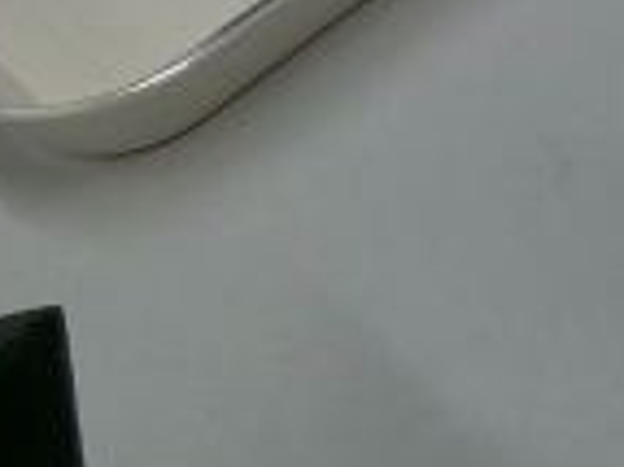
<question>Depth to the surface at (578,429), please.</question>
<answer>0.12 m</answer>
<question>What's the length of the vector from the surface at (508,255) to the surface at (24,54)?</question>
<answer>0.10 m</answer>
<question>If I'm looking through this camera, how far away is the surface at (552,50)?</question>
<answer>0.16 m</answer>
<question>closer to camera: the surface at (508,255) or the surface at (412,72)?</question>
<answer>the surface at (508,255)</answer>
